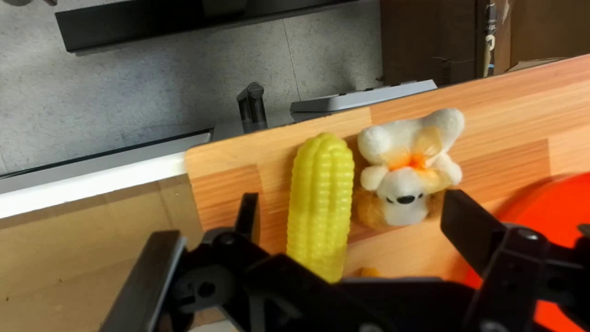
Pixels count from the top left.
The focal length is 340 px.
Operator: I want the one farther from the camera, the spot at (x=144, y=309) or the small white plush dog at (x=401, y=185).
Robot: the small white plush dog at (x=401, y=185)
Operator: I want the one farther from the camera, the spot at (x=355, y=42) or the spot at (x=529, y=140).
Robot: the spot at (x=355, y=42)
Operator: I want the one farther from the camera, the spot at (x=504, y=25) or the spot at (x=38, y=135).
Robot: the spot at (x=504, y=25)
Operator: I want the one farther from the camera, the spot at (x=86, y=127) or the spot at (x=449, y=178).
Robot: the spot at (x=86, y=127)
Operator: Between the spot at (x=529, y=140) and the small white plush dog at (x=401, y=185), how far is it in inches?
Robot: 4.6 in
